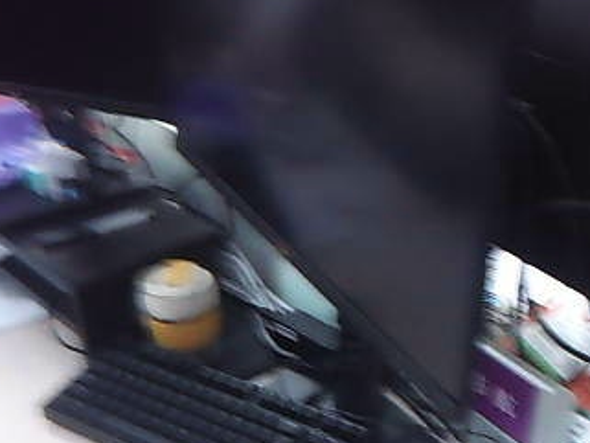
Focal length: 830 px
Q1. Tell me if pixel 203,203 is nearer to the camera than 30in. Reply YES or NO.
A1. NO.

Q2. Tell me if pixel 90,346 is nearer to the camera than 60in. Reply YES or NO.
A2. YES.

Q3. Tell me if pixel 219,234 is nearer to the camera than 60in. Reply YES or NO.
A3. YES.

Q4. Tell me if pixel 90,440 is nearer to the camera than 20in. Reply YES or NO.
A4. NO.

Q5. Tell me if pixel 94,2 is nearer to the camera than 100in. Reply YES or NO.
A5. YES.

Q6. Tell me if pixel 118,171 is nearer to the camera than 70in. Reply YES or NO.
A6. YES.

